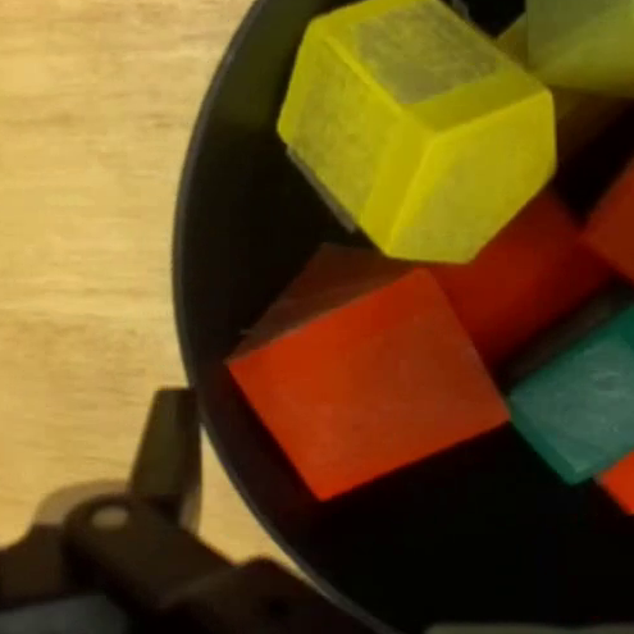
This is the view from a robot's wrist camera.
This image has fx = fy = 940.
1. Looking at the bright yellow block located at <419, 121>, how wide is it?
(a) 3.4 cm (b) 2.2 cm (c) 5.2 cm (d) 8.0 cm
c
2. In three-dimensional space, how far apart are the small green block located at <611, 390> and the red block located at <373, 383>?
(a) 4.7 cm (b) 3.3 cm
a
